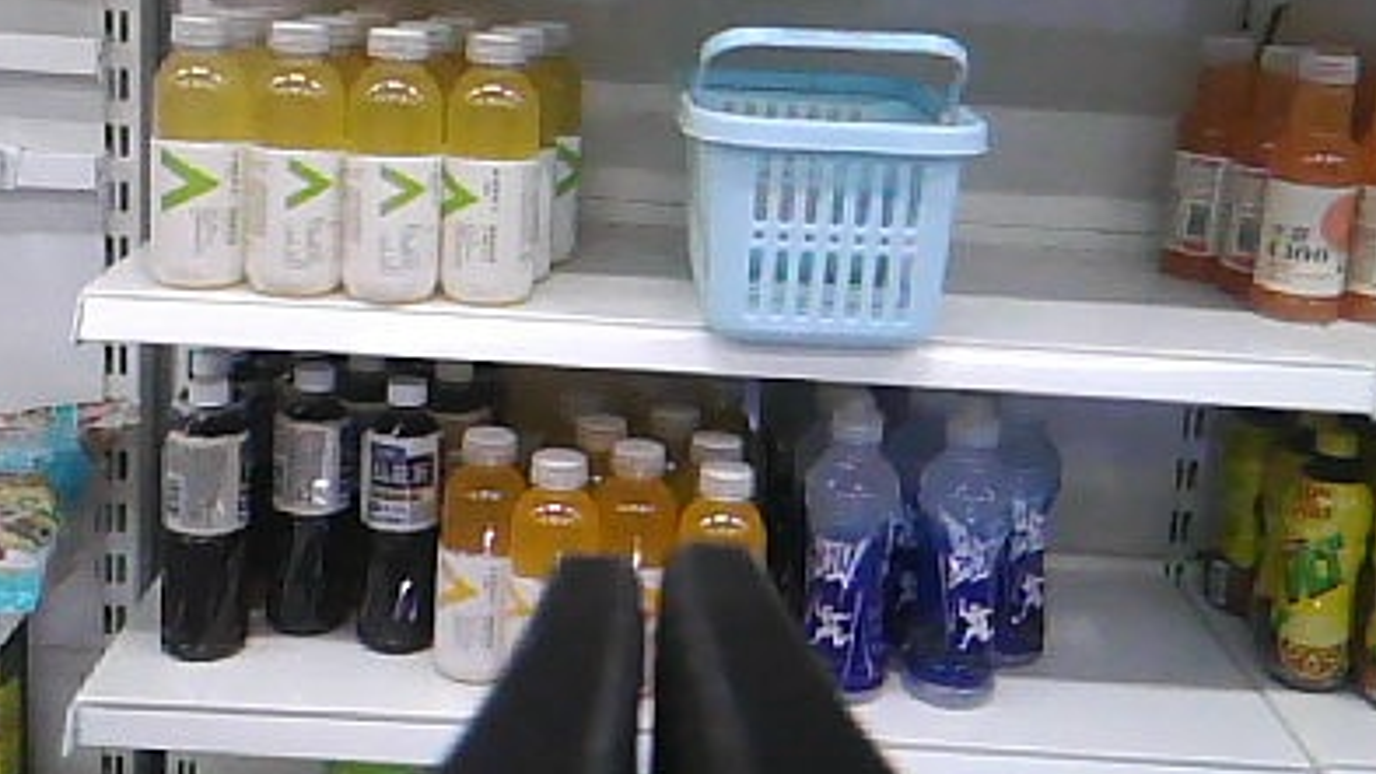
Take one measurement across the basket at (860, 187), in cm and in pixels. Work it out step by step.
Physical span: about 16.9 cm
Endpoints: (691, 187), (954, 187)
Span in the image = 954 - 691 = 263 px
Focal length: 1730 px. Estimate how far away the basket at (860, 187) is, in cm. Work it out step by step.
Distance = focal length * physical span / span in the image = 1730 * 16.9 / 263 = 111.2 cm
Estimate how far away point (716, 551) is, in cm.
11.2
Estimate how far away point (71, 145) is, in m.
1.47
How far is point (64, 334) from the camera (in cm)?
151.3
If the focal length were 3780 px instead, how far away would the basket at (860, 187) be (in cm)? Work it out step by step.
Distance = focal length * physical span / span in the image = 3780 * 16.9 / 263 = 242.9 cm
